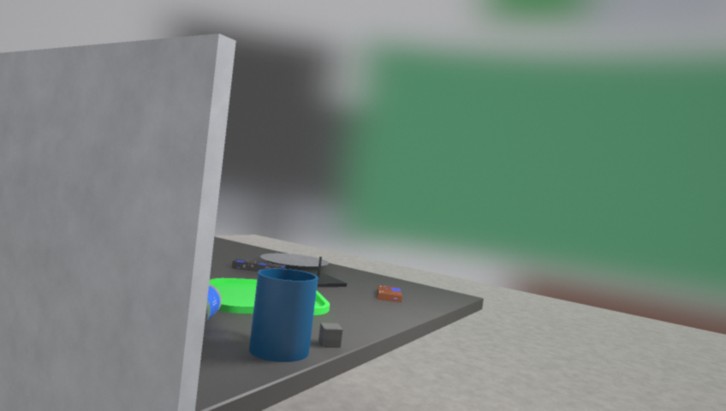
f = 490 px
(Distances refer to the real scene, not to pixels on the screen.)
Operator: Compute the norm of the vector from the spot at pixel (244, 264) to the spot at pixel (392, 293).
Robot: 383 millimeters
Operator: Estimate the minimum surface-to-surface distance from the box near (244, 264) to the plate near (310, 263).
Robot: 22 millimeters
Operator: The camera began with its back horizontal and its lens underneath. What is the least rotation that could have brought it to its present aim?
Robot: 88°
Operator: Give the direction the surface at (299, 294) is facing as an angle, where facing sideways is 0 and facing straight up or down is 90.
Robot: 0°
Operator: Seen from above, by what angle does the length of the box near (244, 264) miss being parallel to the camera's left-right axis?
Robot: 1°
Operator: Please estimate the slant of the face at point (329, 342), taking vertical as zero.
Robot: 0°
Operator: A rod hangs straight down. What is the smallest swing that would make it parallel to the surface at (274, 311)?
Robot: 0°
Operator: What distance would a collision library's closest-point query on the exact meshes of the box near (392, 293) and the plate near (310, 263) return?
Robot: 213 millimeters
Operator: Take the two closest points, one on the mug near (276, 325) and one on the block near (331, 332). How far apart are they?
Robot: 26 millimeters
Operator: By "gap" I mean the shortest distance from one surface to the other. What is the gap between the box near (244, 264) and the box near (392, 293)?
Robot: 240 millimeters
